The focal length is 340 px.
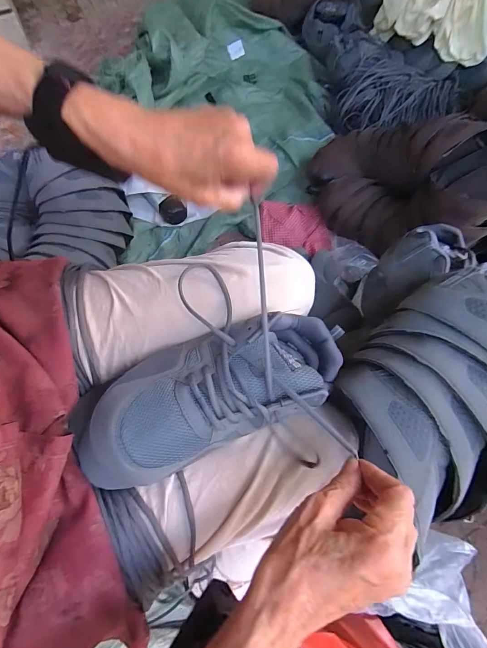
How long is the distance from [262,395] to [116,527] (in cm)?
16.9

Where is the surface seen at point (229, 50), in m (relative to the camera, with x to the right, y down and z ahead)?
(-0.041, -0.823, 0.978)

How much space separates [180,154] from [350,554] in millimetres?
294

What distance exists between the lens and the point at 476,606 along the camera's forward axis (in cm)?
66.1

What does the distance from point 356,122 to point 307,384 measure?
892mm

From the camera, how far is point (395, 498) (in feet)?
0.782

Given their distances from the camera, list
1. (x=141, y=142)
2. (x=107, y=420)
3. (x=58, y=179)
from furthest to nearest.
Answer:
(x=58, y=179) > (x=107, y=420) > (x=141, y=142)

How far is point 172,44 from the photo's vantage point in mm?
774

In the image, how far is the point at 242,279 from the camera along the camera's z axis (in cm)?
36.6

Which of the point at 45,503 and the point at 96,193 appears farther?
the point at 96,193

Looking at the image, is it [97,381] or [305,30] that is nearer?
[97,381]

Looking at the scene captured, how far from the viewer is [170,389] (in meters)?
0.303

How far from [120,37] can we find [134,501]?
125.7 cm

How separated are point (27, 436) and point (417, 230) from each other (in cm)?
50.2

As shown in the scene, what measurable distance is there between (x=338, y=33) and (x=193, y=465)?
3.938ft

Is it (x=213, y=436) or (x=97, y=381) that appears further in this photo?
(x=97, y=381)

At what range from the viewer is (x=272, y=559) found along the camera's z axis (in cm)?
22.6

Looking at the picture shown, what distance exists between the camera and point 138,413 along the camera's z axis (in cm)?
28.8

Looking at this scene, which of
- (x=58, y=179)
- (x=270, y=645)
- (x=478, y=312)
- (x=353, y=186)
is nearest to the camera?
(x=270, y=645)

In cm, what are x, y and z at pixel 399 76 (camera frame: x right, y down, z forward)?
(42.7, -68.0, 89.6)

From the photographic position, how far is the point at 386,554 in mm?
213

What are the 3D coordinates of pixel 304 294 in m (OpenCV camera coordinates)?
(0.072, -0.036, 0.397)

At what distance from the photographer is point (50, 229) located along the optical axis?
2.187 feet
